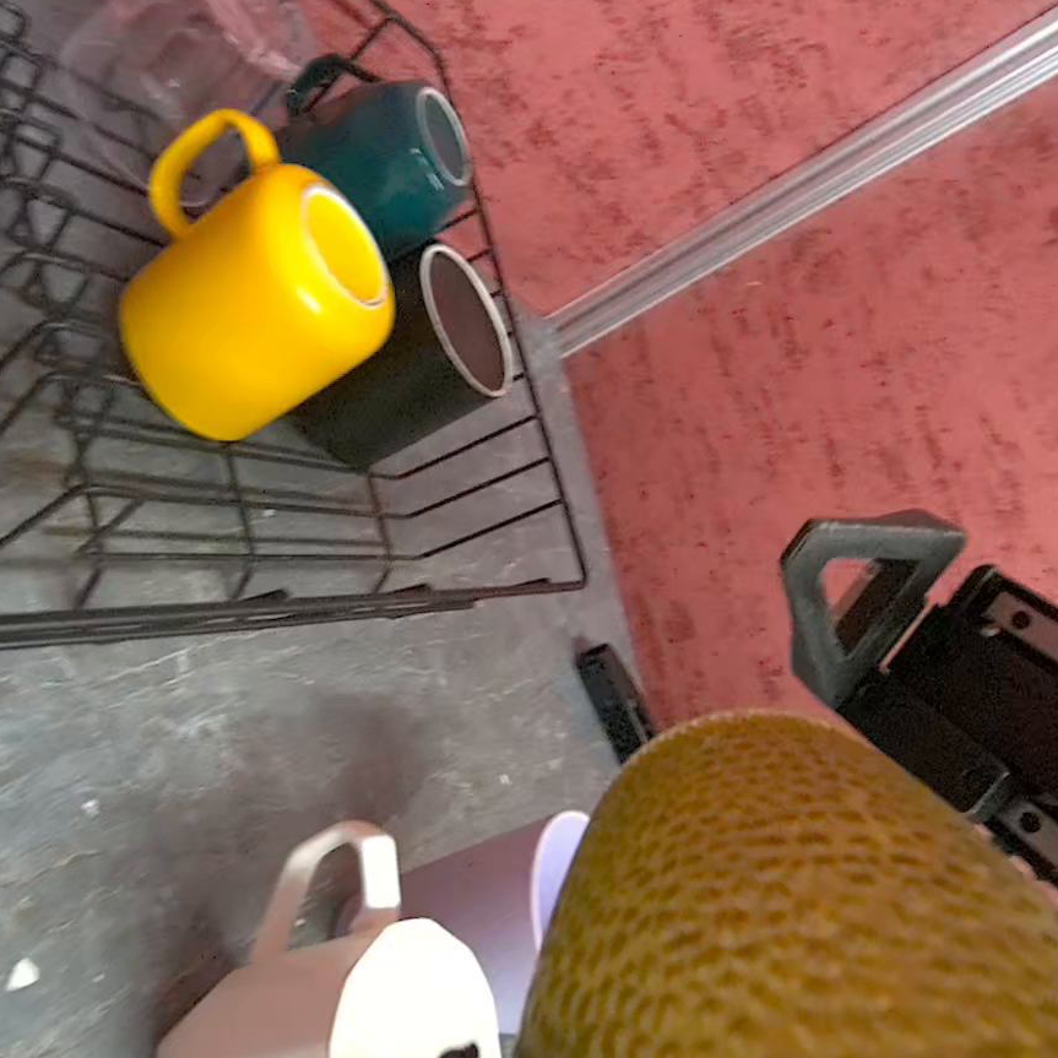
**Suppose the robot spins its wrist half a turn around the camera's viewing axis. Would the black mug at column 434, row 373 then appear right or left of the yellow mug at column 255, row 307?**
left

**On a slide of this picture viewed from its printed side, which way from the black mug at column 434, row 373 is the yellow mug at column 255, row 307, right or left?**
left

